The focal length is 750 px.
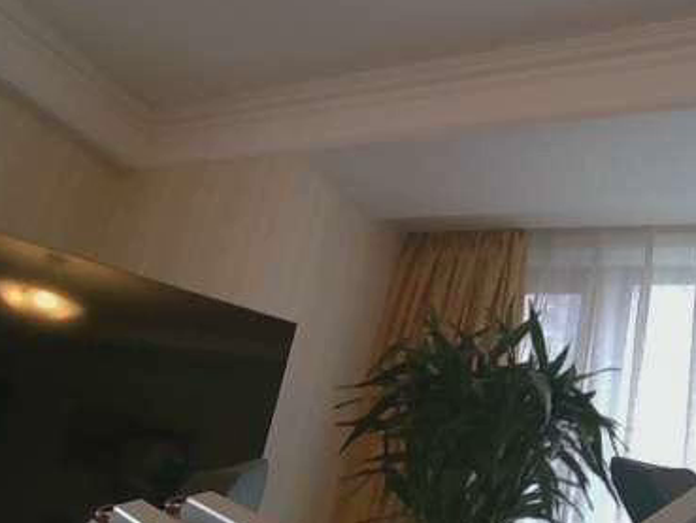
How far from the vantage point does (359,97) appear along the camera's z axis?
2.365 m

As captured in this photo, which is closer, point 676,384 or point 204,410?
point 204,410

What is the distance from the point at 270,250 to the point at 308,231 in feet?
0.642

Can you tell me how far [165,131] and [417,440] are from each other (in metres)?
1.659

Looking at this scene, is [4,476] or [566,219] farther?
[566,219]

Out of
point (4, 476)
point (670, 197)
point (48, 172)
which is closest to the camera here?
point (4, 476)

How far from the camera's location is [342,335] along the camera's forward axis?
267.6 cm

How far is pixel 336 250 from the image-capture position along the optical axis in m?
2.653

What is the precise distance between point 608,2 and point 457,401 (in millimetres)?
1057

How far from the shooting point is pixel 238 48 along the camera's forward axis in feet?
7.894

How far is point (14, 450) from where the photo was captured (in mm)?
1826

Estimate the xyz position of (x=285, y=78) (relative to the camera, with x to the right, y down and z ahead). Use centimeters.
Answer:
(-20.1, -60.3, 250.4)

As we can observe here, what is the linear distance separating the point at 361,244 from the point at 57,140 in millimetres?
1141

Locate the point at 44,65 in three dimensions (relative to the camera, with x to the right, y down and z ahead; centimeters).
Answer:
(-100.3, -64.9, 256.9)

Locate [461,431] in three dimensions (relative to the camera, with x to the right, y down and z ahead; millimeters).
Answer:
(271, 405, 1742)

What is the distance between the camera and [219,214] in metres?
2.555

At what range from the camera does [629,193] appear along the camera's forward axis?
7.415 ft

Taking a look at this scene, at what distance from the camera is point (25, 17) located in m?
2.483

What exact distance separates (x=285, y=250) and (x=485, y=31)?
92.0 cm

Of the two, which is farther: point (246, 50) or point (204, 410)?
point (246, 50)

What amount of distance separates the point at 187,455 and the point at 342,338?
875mm

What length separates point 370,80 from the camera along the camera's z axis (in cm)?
234.0

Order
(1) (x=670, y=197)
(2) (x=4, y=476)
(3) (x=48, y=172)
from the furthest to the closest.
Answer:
(3) (x=48, y=172)
(1) (x=670, y=197)
(2) (x=4, y=476)
